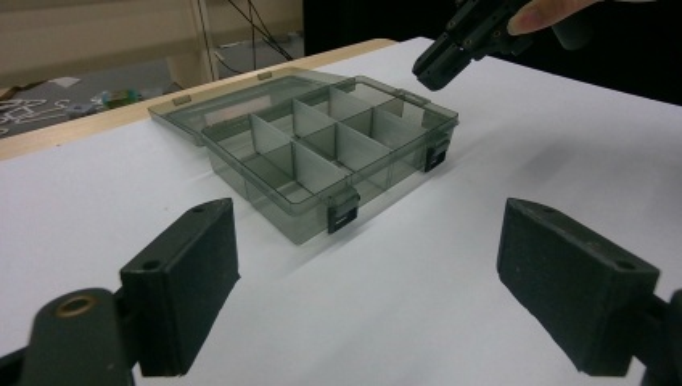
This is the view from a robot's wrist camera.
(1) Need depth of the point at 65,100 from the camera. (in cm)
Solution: That's 138.7 cm.
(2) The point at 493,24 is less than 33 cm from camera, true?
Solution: Yes.
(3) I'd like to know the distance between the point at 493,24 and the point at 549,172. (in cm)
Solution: roughly 15.2 cm
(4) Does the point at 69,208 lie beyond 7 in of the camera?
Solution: Yes.
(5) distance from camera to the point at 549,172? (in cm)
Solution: Estimated at 32.7 cm.
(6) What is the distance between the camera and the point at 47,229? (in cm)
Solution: About 25.2 cm from the camera.
